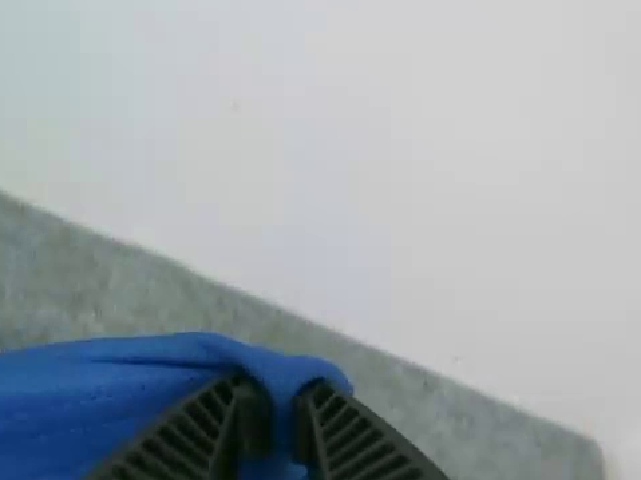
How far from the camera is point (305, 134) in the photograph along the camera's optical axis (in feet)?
1.01

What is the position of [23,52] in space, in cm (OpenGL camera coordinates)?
(-14.4, 9.1, -29.8)

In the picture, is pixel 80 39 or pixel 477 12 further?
pixel 80 39

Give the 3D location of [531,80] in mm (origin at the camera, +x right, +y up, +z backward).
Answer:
(93, 70, -272)

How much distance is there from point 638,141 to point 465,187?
8.2 centimetres

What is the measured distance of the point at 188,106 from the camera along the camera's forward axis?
30.7 cm

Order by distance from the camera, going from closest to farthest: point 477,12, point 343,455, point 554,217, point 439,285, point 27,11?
1. point 343,455
2. point 477,12
3. point 27,11
4. point 554,217
5. point 439,285

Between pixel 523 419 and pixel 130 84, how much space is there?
14.65 inches

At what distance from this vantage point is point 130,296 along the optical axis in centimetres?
34.3

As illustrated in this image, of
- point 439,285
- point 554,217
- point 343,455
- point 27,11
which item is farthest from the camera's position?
point 439,285

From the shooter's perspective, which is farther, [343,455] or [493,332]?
[493,332]

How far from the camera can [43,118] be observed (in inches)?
12.66

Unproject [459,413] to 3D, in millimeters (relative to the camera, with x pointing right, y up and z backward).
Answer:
(101, -126, -434)

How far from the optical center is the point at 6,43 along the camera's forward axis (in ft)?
0.97

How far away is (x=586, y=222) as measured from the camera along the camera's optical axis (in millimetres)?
326

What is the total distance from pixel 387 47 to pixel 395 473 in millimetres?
215

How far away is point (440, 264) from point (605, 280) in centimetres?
9.5

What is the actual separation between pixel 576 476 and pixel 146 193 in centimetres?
38.4

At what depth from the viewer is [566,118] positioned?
28.3 cm

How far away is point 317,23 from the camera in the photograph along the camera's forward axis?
26.6 cm

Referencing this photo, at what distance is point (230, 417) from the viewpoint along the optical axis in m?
0.11

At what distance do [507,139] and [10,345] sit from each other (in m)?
0.26

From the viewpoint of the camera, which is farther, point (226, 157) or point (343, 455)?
point (226, 157)
